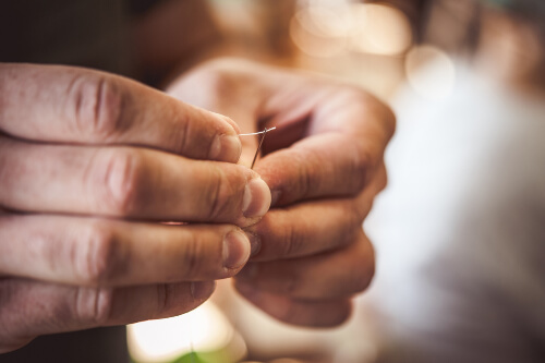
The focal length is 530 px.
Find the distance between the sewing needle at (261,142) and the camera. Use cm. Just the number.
15.9

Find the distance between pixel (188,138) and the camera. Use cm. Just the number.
12.8

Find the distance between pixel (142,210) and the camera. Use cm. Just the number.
12.4

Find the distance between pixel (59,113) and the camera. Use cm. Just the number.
12.1

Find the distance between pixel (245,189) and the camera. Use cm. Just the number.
13.6

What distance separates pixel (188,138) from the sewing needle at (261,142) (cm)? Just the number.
3.5

